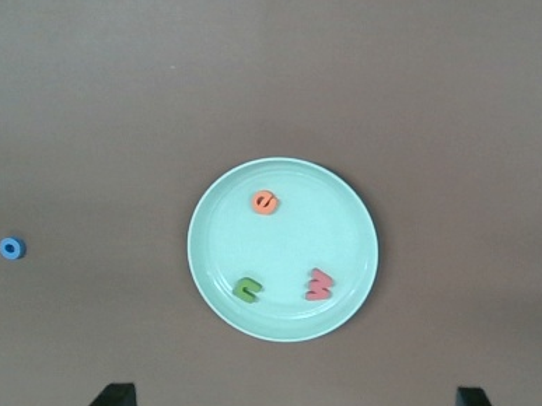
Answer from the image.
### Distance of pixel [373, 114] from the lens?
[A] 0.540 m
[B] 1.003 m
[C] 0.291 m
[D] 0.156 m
[A] 0.540 m

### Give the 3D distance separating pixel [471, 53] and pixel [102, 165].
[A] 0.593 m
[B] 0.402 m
[B] 0.402 m

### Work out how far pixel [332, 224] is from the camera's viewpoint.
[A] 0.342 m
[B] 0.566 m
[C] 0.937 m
[B] 0.566 m

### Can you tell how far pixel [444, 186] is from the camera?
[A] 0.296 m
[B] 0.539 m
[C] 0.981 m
[B] 0.539 m

